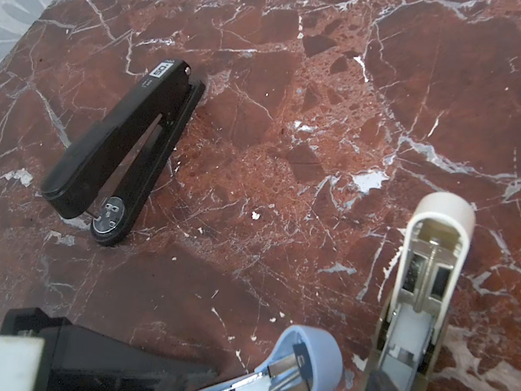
**Question:** With y measured upward from the image's bottom edge, is the y of the black stapler near 122,150 less than the y of the beige stapler near 426,272?
**Answer:** no

**Question:** To bring the camera into contact with one of the black stapler near 122,150 or the beige stapler near 426,272, which needs less travel?
**Answer:** the beige stapler

**Question:** If the beige stapler near 426,272 is nudged a bit to the left in the camera view, does the horizontal gap between it and the black stapler near 122,150 shrink?
**Answer:** yes

**Question:** If you reflected this image in a mirror held along its side edge, would the reflection show the black stapler near 122,150 to the left or right of the beige stapler near 426,272?
**Answer:** right

**Question:** Flicking between left and right images of a stereo camera here, which would appear to jump more: the black stapler near 122,150 or the beige stapler near 426,272?
**Answer:** the beige stapler

**Question:** Would a line sliding down from the top of the photo reach the beige stapler near 426,272 before the black stapler near 122,150?
**Answer:** no

